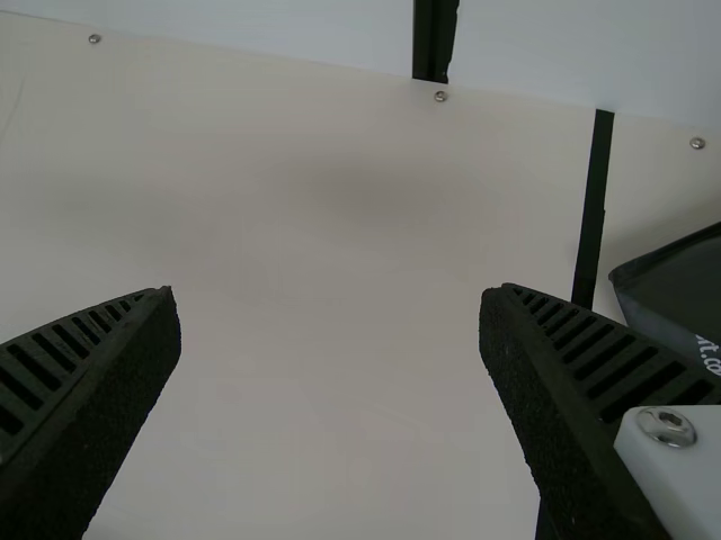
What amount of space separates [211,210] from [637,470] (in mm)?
443

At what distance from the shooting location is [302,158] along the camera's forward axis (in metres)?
0.46

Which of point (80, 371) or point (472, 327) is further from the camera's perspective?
point (472, 327)

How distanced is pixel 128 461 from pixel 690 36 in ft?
1.93

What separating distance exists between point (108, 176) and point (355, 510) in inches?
16.40

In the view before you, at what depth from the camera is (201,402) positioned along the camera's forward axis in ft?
1.27

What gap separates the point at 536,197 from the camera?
428 millimetres

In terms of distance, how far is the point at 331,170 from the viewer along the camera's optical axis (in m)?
0.46

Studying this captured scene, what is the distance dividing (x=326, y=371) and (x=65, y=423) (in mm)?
326

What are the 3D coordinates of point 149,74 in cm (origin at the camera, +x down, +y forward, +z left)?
(-23.1, 51.9, 25.1)

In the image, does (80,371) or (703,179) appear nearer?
(80,371)

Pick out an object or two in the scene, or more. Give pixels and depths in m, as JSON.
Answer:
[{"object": "bag", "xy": [676, 287], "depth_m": 0.338}]

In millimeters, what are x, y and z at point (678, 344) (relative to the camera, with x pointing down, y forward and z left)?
(57, 330, -239)

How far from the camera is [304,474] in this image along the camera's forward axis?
1.180 feet

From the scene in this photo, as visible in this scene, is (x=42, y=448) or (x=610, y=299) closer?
(x=42, y=448)

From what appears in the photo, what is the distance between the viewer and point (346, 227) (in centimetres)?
43.3

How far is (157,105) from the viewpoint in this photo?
503 millimetres

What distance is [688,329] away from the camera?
0.33m
